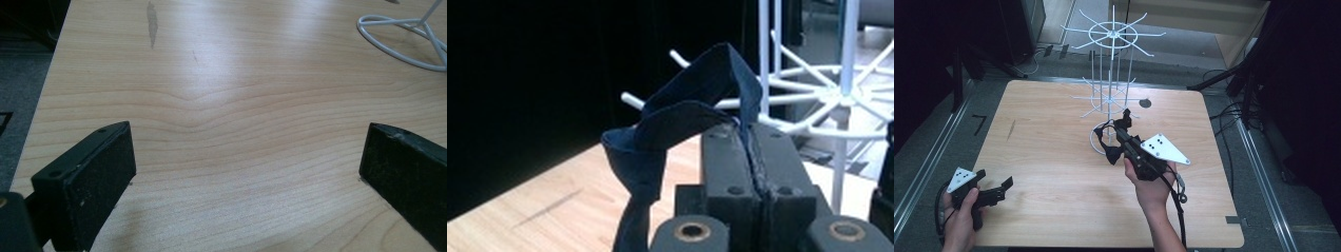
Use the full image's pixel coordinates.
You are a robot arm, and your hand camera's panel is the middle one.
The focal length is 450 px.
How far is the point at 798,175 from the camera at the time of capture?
0.279 feet

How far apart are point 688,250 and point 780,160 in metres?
0.034

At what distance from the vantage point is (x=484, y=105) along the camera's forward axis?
1151mm

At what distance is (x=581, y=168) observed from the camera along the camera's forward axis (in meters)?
0.585

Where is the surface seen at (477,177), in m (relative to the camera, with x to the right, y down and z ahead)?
(-0.492, 0.132, 1.177)

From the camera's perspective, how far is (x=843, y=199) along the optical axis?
0.465 m

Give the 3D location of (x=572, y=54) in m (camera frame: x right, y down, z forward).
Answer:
(-0.282, -0.210, 1.342)

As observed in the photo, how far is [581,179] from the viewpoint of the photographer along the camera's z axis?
1.849ft

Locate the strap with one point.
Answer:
[677, 113]

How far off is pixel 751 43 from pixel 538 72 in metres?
0.663

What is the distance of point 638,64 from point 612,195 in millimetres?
1095

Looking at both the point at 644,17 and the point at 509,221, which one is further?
the point at 644,17

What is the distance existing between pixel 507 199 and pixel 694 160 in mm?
228

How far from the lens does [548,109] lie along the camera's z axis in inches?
51.62

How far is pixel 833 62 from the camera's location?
203.2cm

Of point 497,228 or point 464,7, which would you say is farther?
point 464,7

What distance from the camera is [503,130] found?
1209 mm

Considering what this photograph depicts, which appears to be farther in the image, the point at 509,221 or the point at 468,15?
the point at 468,15
